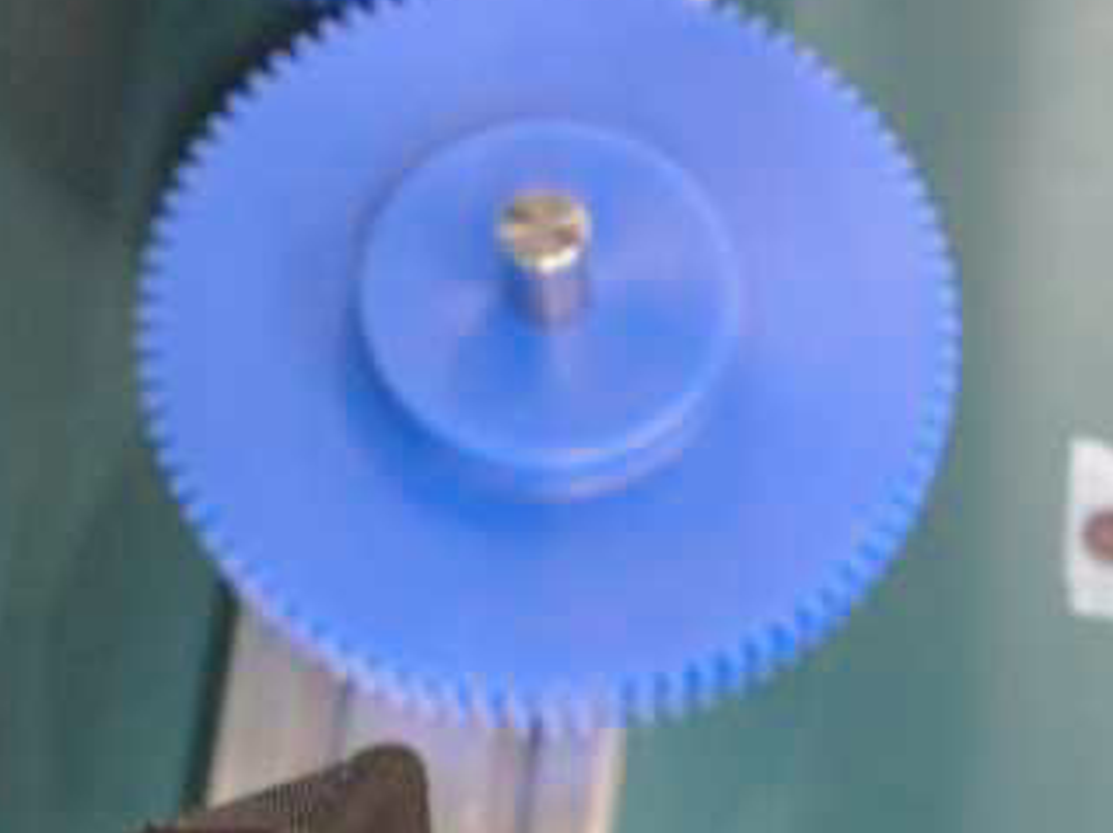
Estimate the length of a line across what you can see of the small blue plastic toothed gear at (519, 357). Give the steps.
Actual size: about 12.2 cm
Endpoints: (141, 357), (957, 357)
Size in the image = 957 - 141 = 816 px
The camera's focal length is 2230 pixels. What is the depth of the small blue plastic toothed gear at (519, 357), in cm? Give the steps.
Distance = focal length * actual size / size in the image = 2230 * 12.2 / 816 = 33.3 cm
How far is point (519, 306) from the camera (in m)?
0.33
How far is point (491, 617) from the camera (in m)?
0.32
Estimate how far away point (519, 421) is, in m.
0.32
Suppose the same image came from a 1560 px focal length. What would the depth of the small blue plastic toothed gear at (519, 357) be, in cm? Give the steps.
Distance = focal length * actual size / size in the image = 1560 * 12.2 / 816 = 23.3 cm
